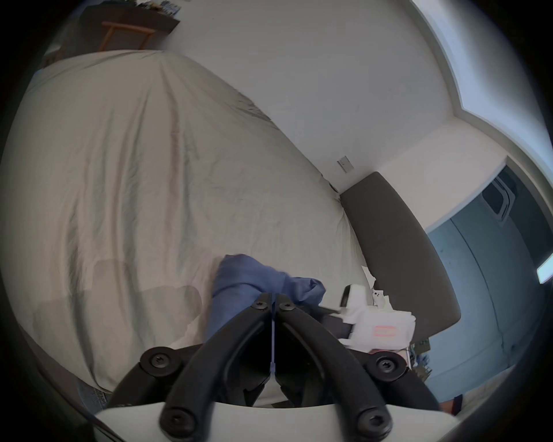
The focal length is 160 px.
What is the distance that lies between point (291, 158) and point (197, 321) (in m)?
0.942

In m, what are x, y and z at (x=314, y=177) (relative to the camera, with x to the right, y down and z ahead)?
(0.276, -0.320, 1.147)

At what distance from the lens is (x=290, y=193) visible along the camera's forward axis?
0.611 metres

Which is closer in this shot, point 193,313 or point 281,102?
point 193,313

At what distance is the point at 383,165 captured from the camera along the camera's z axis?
4.679 ft

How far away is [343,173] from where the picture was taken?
1.524 m

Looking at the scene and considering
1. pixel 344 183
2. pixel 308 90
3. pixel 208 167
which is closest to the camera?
pixel 208 167

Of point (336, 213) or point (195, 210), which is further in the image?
point (336, 213)

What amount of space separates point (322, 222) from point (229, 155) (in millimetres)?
498

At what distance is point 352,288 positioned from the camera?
0.796 ft

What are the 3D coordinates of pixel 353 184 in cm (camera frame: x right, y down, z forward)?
(82.1, -40.5, 160.5)

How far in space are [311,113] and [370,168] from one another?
2.740 feet

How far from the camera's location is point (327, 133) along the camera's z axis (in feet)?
4.063

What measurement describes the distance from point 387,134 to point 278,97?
1.057m

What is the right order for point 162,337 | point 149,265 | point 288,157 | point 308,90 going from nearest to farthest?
point 162,337
point 149,265
point 288,157
point 308,90

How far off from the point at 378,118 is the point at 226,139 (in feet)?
4.614

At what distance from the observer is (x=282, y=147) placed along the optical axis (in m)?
0.925

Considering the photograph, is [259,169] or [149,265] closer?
[149,265]

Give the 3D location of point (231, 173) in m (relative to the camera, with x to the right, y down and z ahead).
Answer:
(-0.112, -0.118, 0.384)

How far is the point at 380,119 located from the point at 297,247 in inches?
58.04

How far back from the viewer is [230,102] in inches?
27.61

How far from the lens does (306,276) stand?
40.4 centimetres

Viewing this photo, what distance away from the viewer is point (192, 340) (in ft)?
0.474
